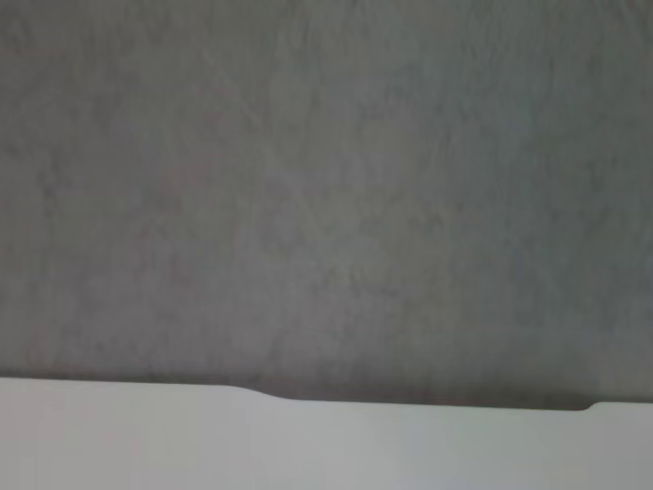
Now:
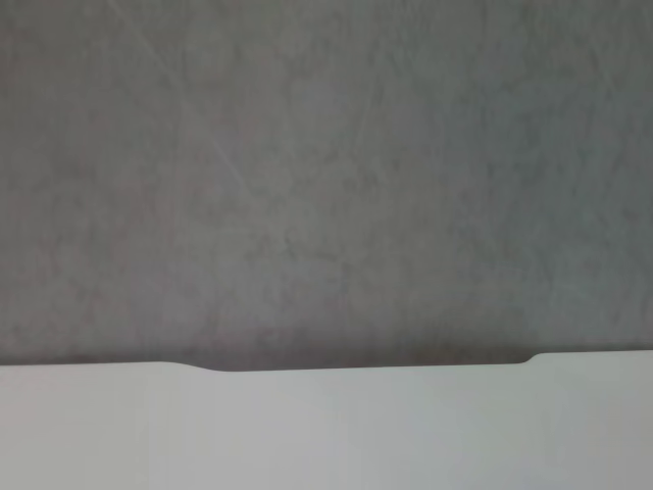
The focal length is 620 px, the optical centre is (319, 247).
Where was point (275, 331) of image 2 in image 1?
[336, 363]
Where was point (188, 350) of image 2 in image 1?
[252, 377]
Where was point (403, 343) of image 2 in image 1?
[460, 383]
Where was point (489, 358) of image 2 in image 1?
[547, 405]
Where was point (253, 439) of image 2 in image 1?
[315, 464]
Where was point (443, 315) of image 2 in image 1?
[501, 358]
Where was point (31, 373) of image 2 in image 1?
[110, 388]
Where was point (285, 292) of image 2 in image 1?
[346, 326]
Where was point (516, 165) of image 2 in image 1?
[579, 213]
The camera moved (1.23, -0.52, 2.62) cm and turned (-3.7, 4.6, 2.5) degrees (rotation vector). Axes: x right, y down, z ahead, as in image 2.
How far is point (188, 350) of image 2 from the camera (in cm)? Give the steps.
Match in image 1: (252, 377)
Lens distortion: small
Without the rotation = (252, 377) rotated by (3.7, -4.6, -2.5) degrees = (207, 341)
Parallax in x = 207 − 188 = 19 px
Pixels from centre = 207 − 319 = -112 px
Depth = (focal length × move right − pixels from centre × move ahead) / parallax = (620 × 1.23 − (-112) × 2.62) / 19 = (762.6 − (-293.44)) / 19 = 1056.04 / 19 = 55.6 cm
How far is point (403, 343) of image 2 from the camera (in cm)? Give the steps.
Match in image 1: (460, 383)
Lens distortion: small
Without the rotation = (460, 383) rotated by (3.7, -4.6, -2.5) degrees = (412, 335)
Parallax in x = 412 − 403 = 9 px, too small to triangulate
Depth by eye ≈ 62.7 cm
